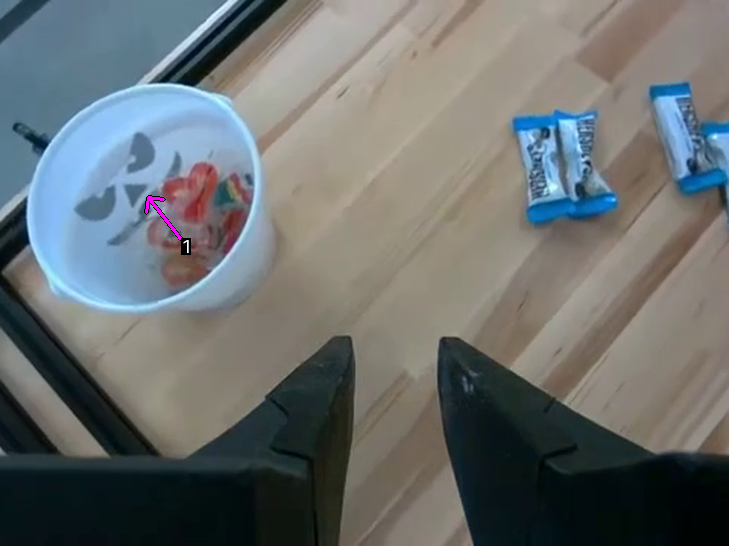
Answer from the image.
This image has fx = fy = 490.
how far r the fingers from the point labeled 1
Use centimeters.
33.6 centimetres
